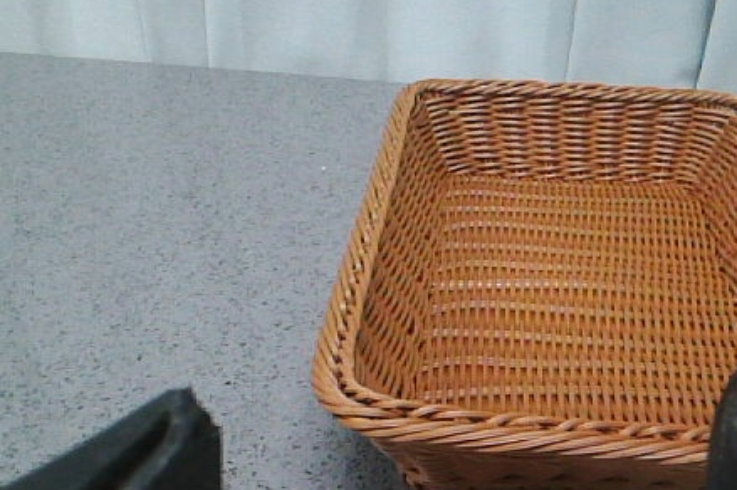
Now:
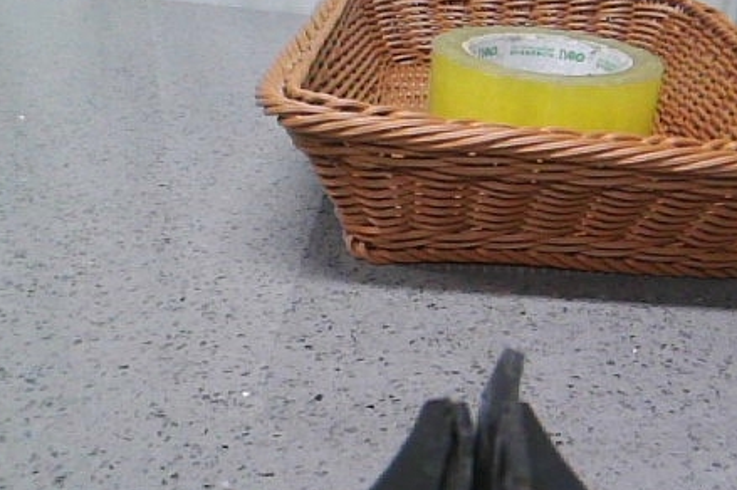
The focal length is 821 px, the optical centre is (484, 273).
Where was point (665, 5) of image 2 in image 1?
[726, 110]
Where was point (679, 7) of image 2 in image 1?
out of view
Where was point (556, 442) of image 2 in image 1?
out of view
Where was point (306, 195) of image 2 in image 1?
hidden
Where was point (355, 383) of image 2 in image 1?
out of view
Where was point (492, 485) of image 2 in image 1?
on the gripper
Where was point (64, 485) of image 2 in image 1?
out of view
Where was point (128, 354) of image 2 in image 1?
out of view
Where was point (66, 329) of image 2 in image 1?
out of view
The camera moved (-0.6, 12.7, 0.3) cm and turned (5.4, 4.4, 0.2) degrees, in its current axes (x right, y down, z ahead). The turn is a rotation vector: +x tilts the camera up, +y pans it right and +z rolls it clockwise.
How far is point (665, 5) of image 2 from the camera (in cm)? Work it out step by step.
In image 1: (726, 110)
Lens distortion: small
With the camera's turn undone = (726, 110) rotated by (-5.4, -4.4, -0.2) degrees = (656, 191)
Parallax in y = 191 − 5 = 186 px
Pixels from centre = 191 − 273 = -82 px
Depth = (focal length × move down − pixels from centre × move ahead) ÷ parallax = (821 × 12.7 − (-82) × 0.3) ÷ 186 = (10426.7 − (-24.6)) ÷ 186 = 10451.3 ÷ 186 = 56.2 cm
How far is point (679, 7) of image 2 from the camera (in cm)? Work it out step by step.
In image 1: out of view, so can't triangulate
Estimated depth ≈ 55.8 cm
